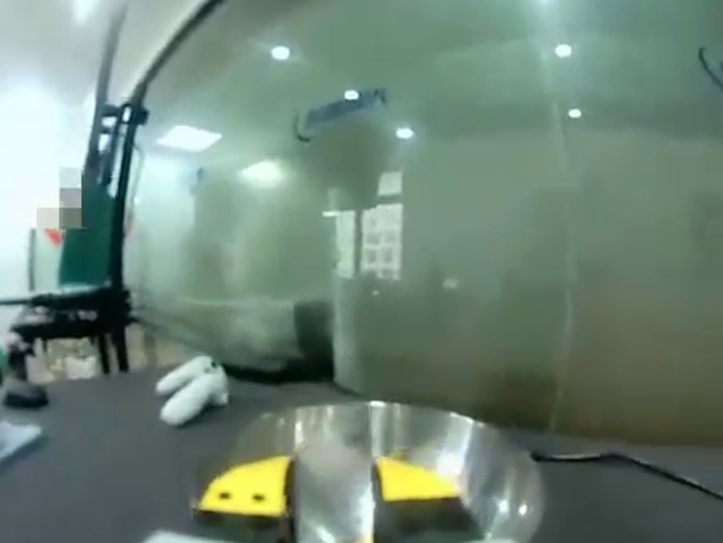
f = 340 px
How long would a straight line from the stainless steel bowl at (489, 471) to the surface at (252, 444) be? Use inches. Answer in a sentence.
The stainless steel bowl at (489, 471) and the surface at (252, 444) sit about 6.3 inches from each other.
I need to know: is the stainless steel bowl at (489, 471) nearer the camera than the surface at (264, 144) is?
yes
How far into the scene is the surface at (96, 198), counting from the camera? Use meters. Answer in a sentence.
Measured from the camera, the surface at (96, 198) is 0.606 meters away.
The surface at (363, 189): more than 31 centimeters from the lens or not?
yes
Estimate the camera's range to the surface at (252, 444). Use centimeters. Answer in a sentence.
From the viewpoint of this photo, the surface at (252, 444) is 19.9 centimeters away.
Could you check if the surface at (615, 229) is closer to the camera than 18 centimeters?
no
